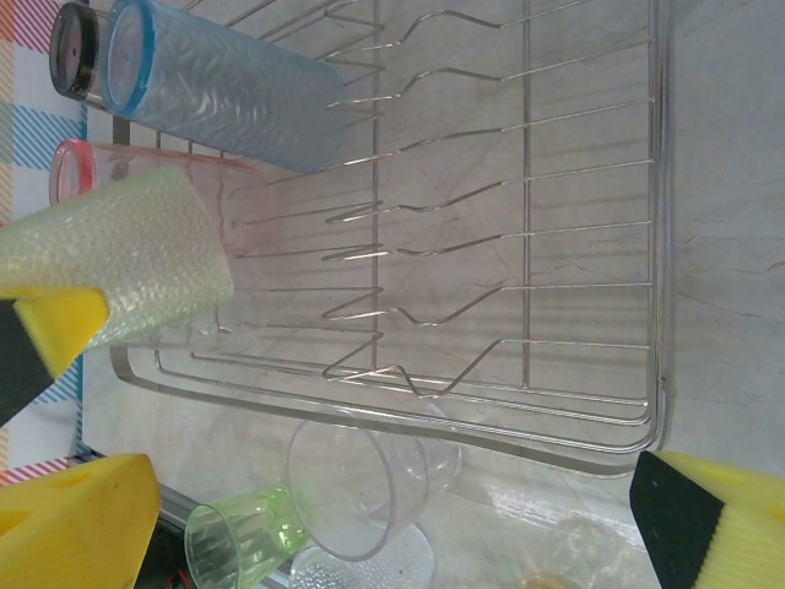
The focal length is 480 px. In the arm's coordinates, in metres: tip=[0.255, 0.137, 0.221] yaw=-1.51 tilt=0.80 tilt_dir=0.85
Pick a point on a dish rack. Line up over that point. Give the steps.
Dish rack: pixel (472, 269)
Going straight down, the gripper lands at: (620, 379)
Error right in the picture ≈ -0.087 m
Error up in the picture ≈ 0.067 m
Picture right, in the arm's axes = (cos(yaw), sin(yaw)) = (cos(-1.51), sin(-1.51)) = (0.061, -0.998)
Picture up, in the arm's axes = (-sin(yaw), cos(yaw)) = (0.998, 0.061)
Move = error right × picture right + error up × picture up = -0.087 × (0.061, -0.998) + 0.067 × (0.998, 0.061) = (0.062, 0.091) m
Target = tip + move = (0.255, 0.137) + (0.062, 0.091) = (0.317, 0.228) m
Distance to move = √(0.062² + 0.091²) = 0.110 m
Lined up before the move (within 0.02 m)? 0.110 ≥ 0.02, so no
